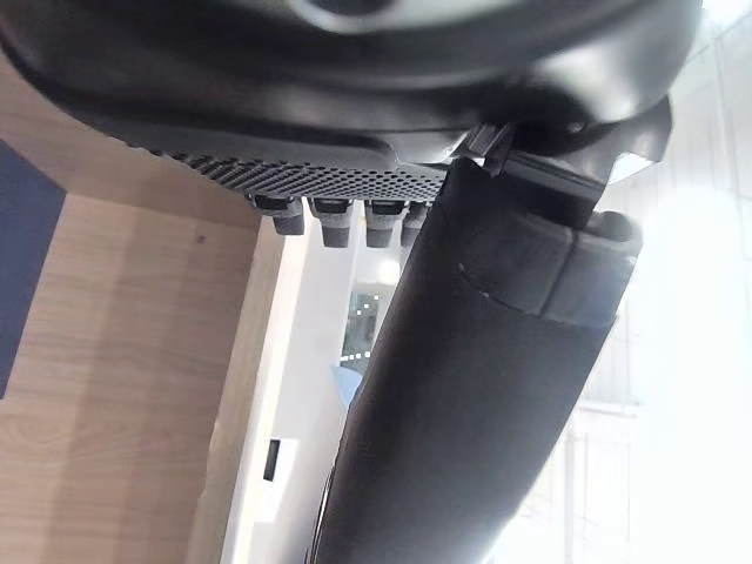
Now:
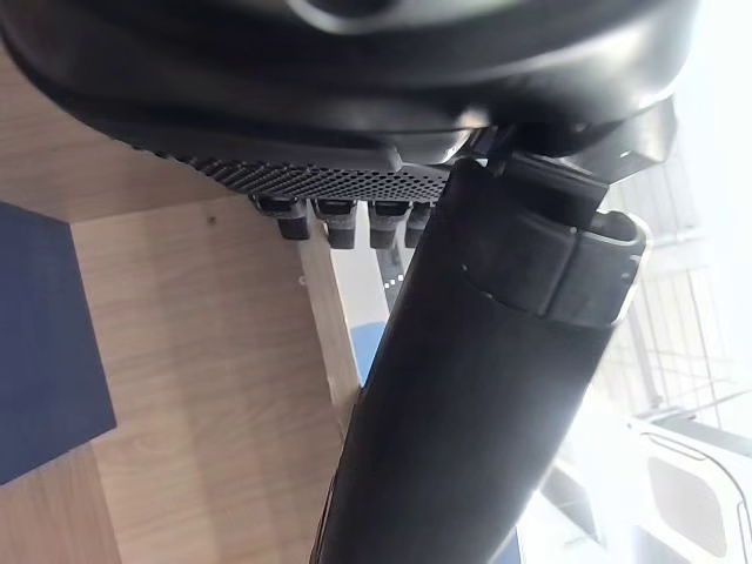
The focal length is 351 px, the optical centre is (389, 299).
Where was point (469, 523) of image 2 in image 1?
moved
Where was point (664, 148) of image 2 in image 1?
on the gripper
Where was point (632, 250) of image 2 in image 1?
on the gripper
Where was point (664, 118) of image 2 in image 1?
on the gripper
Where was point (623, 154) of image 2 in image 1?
on the gripper
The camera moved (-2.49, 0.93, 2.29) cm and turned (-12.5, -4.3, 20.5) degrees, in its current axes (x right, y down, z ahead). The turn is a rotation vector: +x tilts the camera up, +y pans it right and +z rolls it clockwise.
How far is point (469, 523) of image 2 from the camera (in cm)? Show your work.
Same point in image 1: it moved, so can't triangulate
Depth ≈ 6.5 cm
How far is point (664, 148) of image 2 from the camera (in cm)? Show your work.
Same point in image 1: it moves with the camera, so can't triangulate
Depth ≈ 5.4 cm
